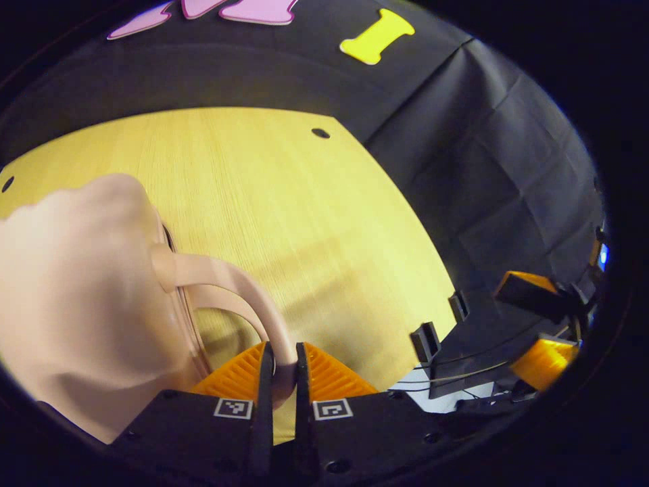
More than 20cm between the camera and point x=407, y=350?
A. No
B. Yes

B. Yes

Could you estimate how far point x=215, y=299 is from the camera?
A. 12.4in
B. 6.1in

B. 6.1in

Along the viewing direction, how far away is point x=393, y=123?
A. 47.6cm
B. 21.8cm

A. 47.6cm

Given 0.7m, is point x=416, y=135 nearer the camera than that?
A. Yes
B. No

A. Yes

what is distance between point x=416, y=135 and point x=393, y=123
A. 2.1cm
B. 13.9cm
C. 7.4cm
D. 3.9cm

C. 7.4cm

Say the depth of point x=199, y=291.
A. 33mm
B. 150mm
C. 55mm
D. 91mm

B. 150mm

